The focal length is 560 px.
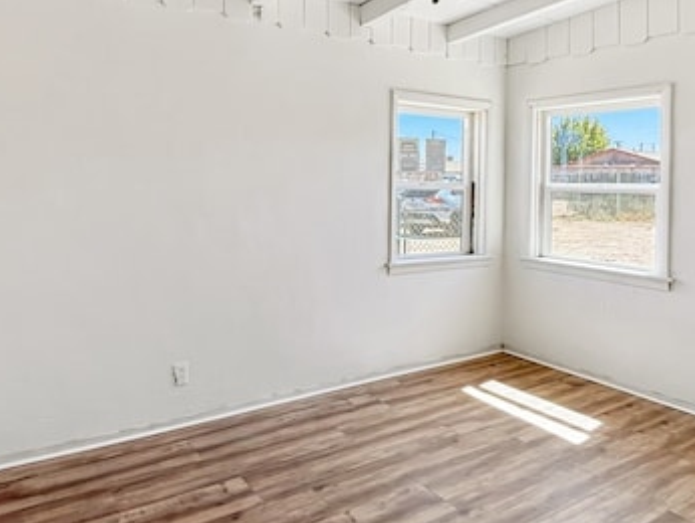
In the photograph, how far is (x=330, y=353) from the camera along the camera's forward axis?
3.86m

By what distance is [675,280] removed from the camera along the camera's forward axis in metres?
3.77

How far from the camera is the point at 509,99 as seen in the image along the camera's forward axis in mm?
4645

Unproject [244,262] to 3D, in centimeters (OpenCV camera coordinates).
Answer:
(-65, 0, 340)

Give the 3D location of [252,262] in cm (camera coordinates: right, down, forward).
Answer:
(-61, 0, 343)

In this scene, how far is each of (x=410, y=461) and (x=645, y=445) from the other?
132cm

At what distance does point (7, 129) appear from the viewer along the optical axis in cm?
253

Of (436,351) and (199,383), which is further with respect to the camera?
(436,351)

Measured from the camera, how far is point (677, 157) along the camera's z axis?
3.68 metres

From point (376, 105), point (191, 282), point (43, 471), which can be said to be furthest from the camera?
point (376, 105)

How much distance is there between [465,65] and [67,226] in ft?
10.4

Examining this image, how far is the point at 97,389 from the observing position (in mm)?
2938

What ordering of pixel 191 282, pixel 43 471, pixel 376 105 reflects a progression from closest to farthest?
pixel 43 471
pixel 191 282
pixel 376 105

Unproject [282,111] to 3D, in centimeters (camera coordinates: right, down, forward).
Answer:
(-43, -96, 345)

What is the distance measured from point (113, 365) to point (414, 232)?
2410mm

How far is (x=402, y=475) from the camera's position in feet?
9.33

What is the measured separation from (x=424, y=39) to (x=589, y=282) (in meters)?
2.15

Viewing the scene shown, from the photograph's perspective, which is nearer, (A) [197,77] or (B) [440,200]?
(A) [197,77]

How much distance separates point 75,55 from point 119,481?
2.13 metres

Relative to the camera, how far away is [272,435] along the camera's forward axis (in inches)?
126

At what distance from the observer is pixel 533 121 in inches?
177

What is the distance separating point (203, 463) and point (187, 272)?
1034mm

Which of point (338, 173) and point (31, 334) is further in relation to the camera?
point (338, 173)
